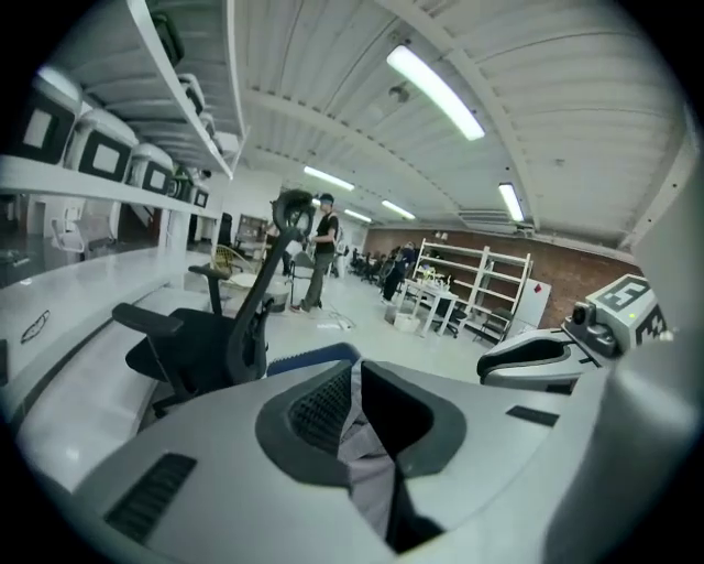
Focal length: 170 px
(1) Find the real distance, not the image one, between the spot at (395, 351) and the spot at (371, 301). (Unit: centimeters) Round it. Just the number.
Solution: 188
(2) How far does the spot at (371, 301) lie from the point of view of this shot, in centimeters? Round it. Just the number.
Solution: 377
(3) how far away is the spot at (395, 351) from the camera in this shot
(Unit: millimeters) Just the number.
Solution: 1942
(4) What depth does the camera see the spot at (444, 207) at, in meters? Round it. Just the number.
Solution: 3.95
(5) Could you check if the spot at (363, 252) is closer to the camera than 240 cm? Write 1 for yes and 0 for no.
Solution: 0
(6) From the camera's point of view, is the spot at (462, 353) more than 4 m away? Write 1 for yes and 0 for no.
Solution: 0
